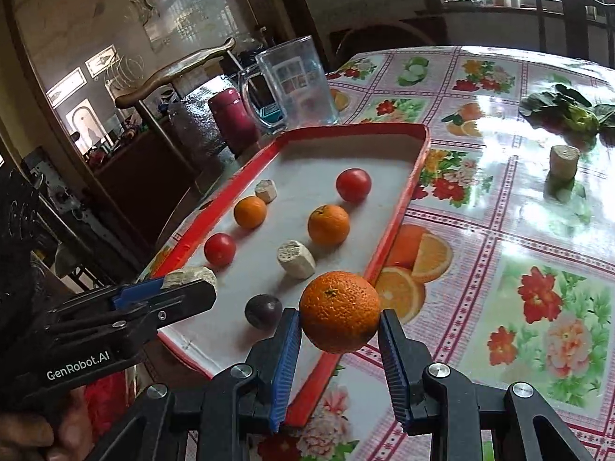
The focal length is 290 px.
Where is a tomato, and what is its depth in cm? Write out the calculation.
Position in the image: (354, 182)
Endpoints: (336, 185), (371, 185)
Size in pixels = 371 - 336 = 35 px
True size ≈ 3.2 cm
Distance = focal length × true size / size in pixels = 290 × 3.2 / 35 = 26.5 cm
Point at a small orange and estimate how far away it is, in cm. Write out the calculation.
Position in the image: (250, 212)
Endpoints: (250, 196), (250, 229)
Size in pixels = 229 - 196 = 33 px
True size ≈ 3.3 cm
Distance = focal length × true size / size in pixels = 290 × 3.3 / 33 = 29.0 cm
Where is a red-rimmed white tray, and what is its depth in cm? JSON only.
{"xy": [305, 159], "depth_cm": 35.9}
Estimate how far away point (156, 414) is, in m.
0.06
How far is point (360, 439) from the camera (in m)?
0.13
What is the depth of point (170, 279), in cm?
16.8
